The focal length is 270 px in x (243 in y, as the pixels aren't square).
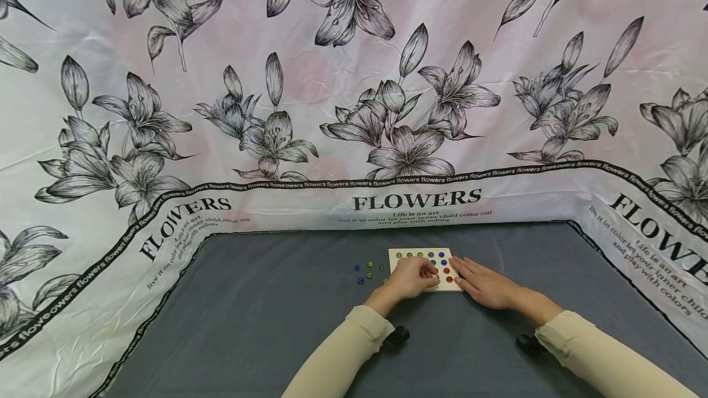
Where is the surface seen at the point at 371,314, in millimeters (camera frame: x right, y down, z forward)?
(37, 209, 441)

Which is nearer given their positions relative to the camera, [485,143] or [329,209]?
[485,143]

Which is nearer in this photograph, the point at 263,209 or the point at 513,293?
the point at 513,293

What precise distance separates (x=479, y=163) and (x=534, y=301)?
1.021 ft

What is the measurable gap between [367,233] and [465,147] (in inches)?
13.90

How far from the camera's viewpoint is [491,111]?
0.523m

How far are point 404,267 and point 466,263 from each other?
0.194m

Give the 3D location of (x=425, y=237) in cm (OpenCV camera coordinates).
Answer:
(20.6, 11.3, 72.3)

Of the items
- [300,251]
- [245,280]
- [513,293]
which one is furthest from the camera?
[300,251]

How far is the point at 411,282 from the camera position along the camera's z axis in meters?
0.498

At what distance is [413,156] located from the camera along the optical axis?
0.580 m

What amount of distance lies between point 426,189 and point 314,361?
43.7cm

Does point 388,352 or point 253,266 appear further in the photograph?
point 253,266

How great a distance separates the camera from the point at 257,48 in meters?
0.477

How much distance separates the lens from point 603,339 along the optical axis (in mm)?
364

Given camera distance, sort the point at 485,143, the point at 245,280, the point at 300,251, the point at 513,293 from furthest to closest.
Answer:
the point at 300,251, the point at 245,280, the point at 485,143, the point at 513,293

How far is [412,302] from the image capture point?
1.856 ft

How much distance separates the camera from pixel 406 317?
1.767 feet

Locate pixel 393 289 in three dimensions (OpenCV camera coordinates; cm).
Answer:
(8.0, 17.8, 47.8)

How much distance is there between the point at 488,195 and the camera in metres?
0.643

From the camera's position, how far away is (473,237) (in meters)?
0.705

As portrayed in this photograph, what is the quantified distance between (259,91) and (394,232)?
502mm

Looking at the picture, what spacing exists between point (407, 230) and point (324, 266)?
254 mm
